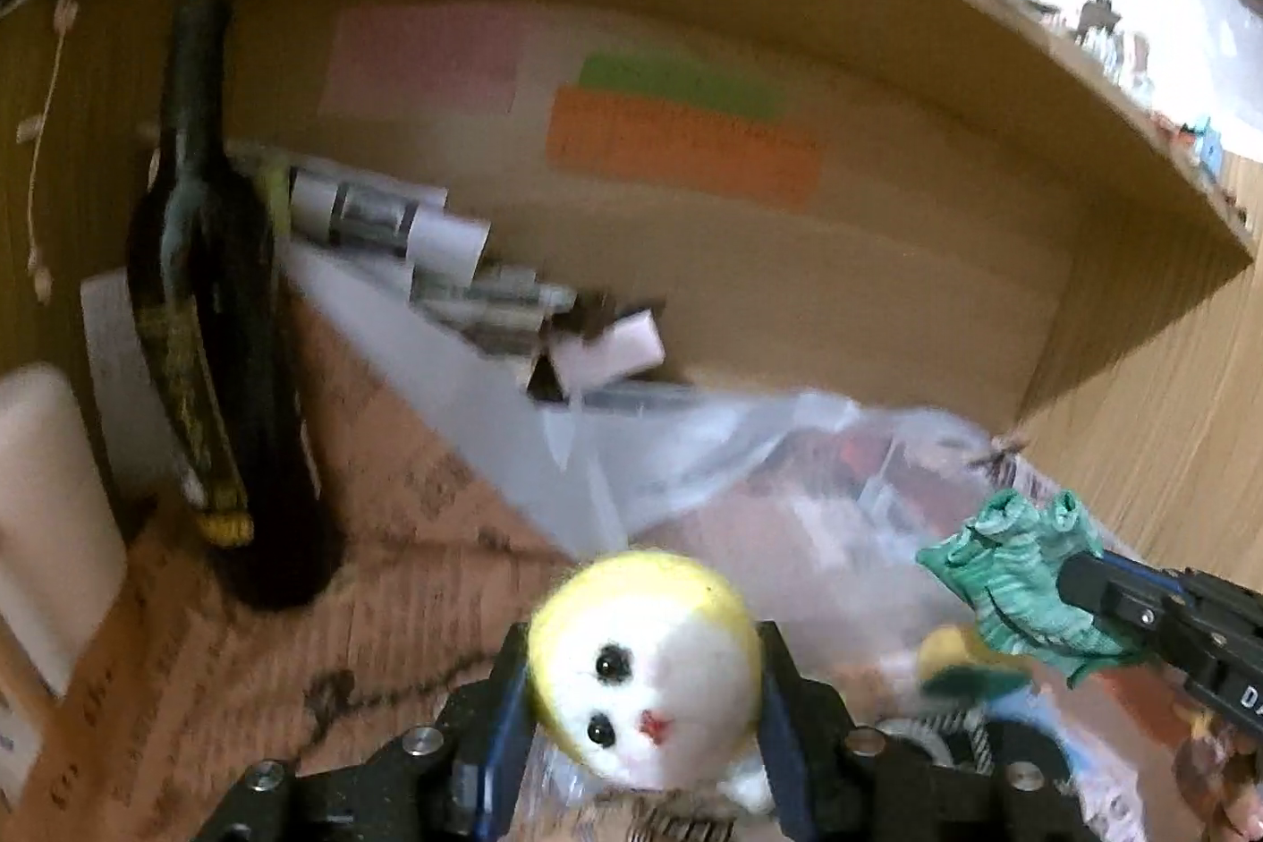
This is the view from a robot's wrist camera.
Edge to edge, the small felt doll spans 1.6 in.
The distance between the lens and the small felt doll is 3.3 in.
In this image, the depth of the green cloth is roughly 6.5 in.
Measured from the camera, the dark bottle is 6.1 in away.
